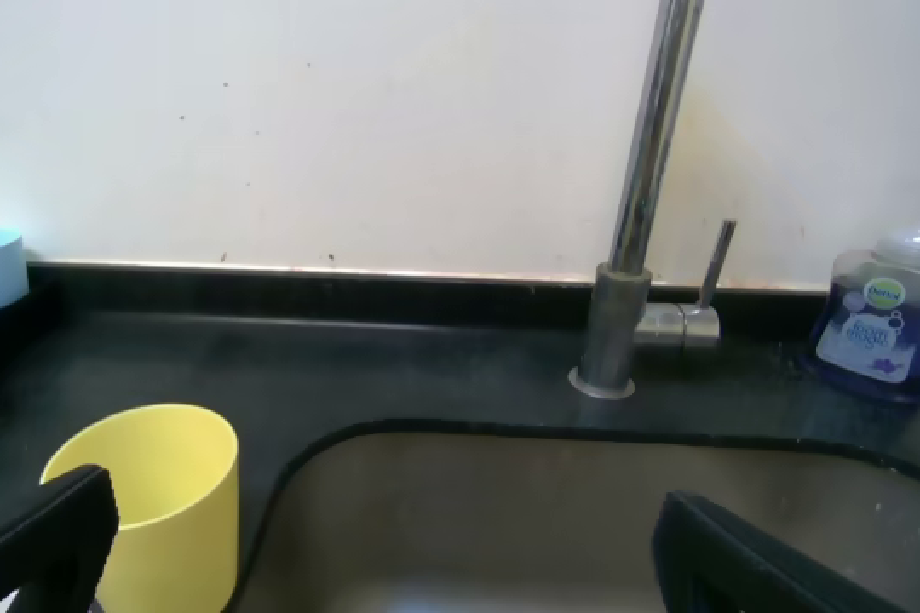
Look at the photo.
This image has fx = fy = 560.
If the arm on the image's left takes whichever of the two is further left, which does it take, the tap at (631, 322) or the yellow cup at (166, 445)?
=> The yellow cup
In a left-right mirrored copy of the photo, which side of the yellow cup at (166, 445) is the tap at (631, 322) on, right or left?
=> Left
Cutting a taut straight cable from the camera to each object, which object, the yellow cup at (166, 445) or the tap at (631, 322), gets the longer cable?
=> The tap
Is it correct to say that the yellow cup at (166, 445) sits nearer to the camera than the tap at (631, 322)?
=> Yes
